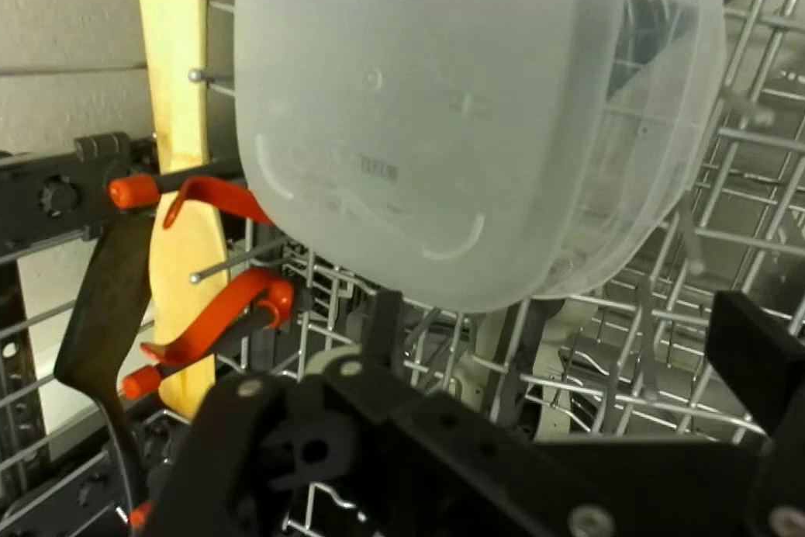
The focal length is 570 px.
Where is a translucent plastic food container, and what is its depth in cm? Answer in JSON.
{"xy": [402, 133], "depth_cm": 17.5}
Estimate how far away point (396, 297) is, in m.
0.150
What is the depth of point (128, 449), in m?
0.317
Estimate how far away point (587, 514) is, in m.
0.071
